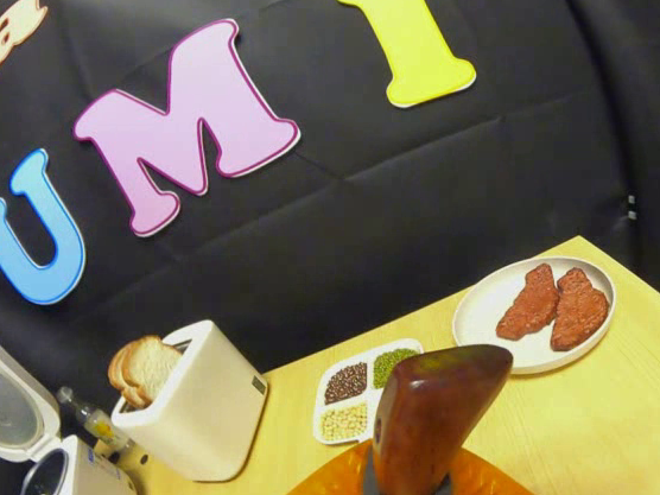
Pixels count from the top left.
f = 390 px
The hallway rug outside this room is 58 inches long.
**Estimate how far from the lens the point seen at x=431, y=419 is. [cm] Roughly is fine. Tell me briefly.**
Somewhere near 8cm.

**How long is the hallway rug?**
58 inches

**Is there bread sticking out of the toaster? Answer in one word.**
Yes

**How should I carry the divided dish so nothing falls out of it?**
Keep it level and move slowly.

**I'm checking: pixel x=323, y=246 further than 30cm from the camera? Yes or no?**
yes

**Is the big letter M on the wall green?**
No, the letter M is light purple.

